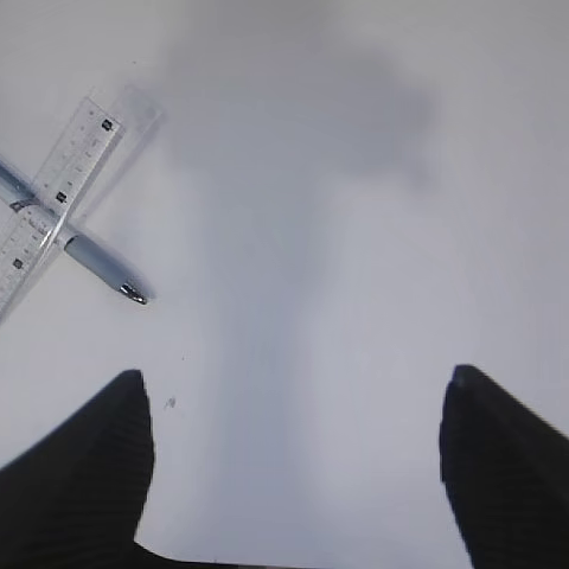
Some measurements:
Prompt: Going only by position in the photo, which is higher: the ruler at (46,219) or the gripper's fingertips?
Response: the ruler at (46,219)

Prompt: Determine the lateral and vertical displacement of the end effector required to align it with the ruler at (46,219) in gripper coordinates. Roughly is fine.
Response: left by 14 centimeters / down by 4 centimeters

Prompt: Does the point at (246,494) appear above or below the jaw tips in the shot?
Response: below

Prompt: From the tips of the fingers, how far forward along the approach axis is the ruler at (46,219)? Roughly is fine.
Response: approx. 22 centimeters

